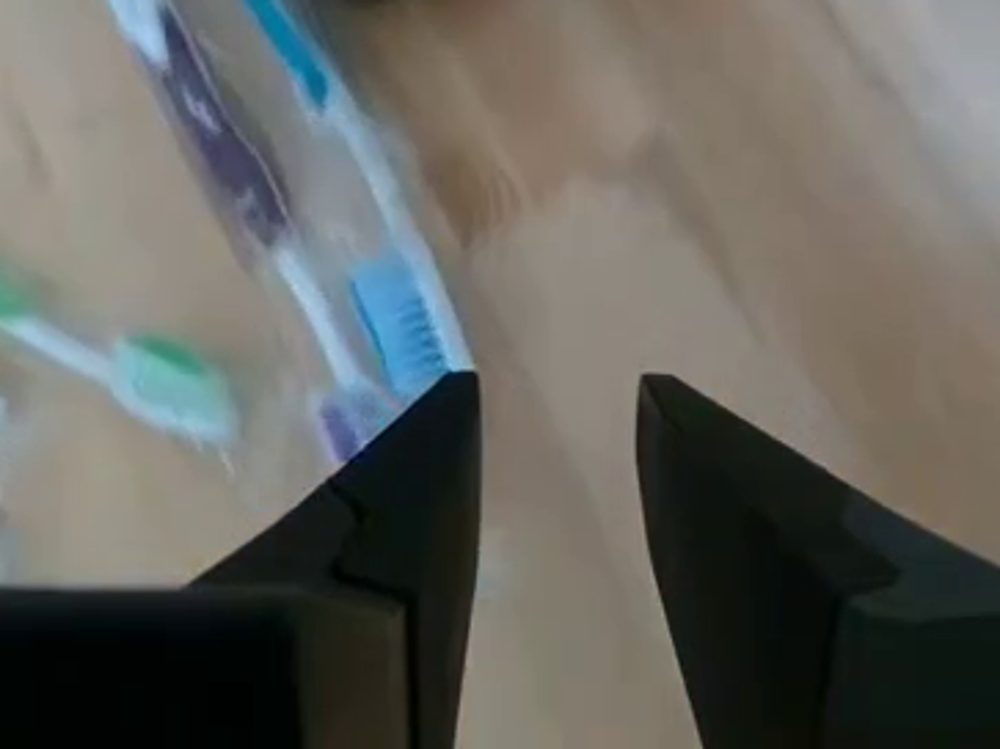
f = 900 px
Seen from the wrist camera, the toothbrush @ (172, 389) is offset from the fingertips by 77 millimeters to the left.
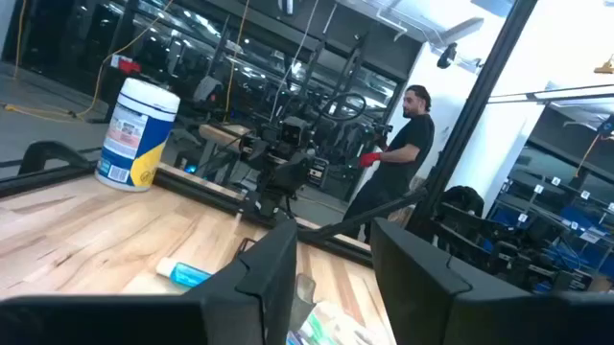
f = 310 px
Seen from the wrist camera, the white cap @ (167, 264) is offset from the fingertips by 212 millimeters to the left.
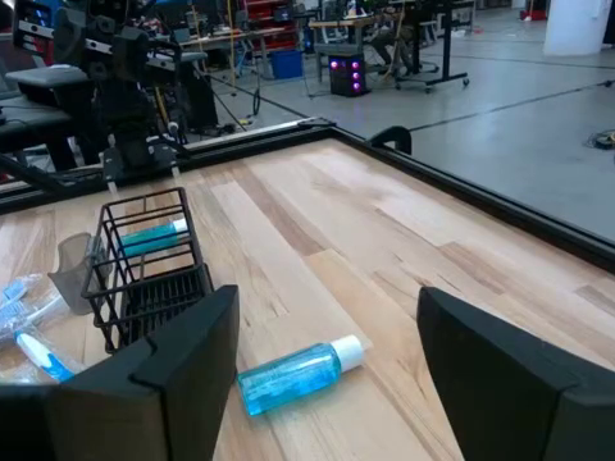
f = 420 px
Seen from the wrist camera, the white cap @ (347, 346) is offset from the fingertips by 31 millimeters to the right.
